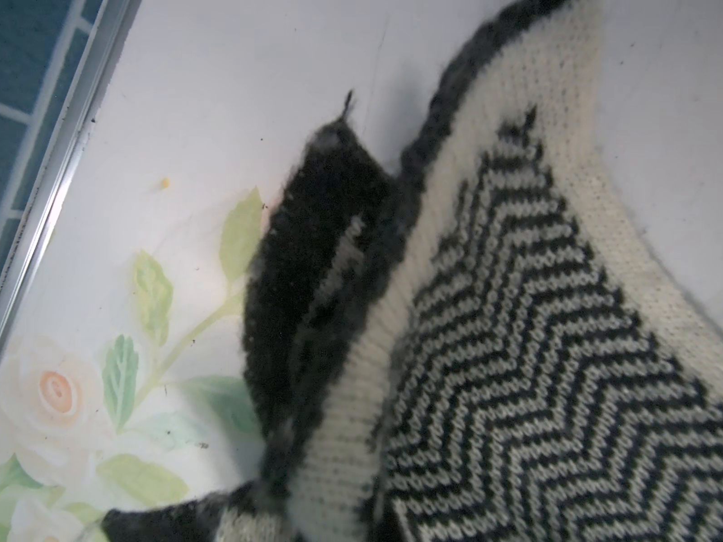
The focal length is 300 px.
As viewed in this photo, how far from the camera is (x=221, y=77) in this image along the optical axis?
0.13 metres

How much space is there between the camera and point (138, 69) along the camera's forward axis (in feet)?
0.44

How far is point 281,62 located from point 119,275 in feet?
0.39

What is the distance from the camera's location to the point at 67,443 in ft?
0.52

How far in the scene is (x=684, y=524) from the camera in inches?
3.94

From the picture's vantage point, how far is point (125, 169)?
5.49 inches

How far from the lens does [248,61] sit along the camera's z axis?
128 millimetres

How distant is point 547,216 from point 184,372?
0.17m

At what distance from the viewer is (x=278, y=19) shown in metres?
0.12

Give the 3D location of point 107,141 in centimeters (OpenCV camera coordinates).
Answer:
(-12.0, -5.7, 14.0)

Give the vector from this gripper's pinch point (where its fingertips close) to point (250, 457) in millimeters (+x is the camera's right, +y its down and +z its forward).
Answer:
(-49, 29, 48)

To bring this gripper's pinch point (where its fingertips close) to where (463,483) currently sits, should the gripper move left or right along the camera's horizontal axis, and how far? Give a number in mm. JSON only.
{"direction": "right", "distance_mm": 42}

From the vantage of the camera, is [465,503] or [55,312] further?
[55,312]

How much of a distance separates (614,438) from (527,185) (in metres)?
0.09

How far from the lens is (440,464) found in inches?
4.54

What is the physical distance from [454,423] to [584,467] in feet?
0.15

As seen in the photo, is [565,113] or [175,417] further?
[175,417]

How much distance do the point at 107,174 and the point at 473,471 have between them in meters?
0.20

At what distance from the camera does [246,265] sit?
0.437 feet

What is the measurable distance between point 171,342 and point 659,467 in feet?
0.66

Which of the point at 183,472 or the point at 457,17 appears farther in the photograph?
the point at 183,472

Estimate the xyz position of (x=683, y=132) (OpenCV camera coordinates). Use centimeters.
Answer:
(10.5, -4.2, 10.7)

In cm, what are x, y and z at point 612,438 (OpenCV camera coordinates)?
(9.0, 5.6, 11.0)

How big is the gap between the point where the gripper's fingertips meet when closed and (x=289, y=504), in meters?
0.02

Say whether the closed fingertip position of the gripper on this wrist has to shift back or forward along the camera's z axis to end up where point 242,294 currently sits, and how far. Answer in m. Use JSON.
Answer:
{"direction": "forward", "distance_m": 0.042}
